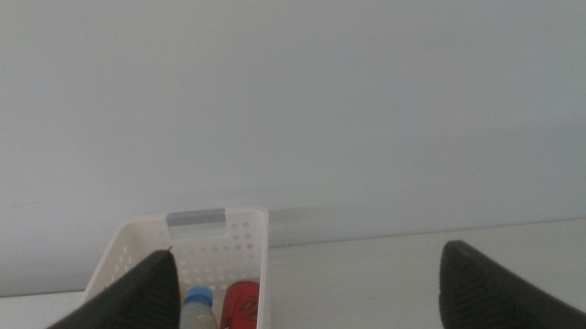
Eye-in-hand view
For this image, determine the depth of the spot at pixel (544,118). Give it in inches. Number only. 23.0
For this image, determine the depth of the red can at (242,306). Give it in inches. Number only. 19.6
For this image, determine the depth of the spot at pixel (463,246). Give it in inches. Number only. 4.4
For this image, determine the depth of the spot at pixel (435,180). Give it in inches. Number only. 24.8
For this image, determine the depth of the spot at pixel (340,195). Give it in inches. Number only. 25.0
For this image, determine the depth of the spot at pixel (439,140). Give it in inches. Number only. 23.4
